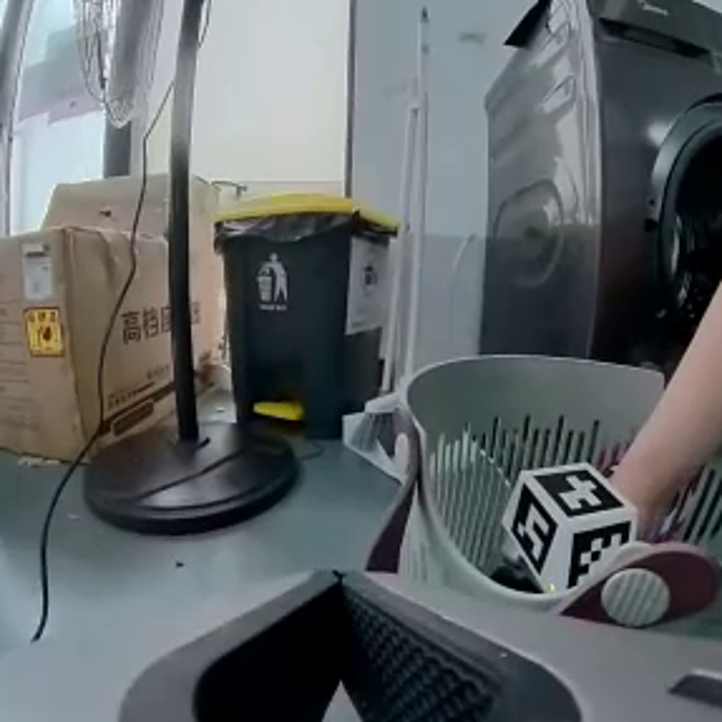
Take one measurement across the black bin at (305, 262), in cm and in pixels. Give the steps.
True size ≈ 50.6 cm
Edges: (288, 419), (310, 196)
Size in pixels = √((310 - 288)² + (419 - 196)²) = 224 px
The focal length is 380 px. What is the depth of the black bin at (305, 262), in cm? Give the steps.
Depth = focal length × true size / size in pixels = 380 × 50.6 / 224 = 85.8 cm
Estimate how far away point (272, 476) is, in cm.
65.8
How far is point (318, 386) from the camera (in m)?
0.868
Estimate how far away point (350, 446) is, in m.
0.855
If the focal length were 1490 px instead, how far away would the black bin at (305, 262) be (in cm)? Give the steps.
Depth = focal length × true size / size in pixels = 1490 × 50.6 / 224 = 336.6 cm
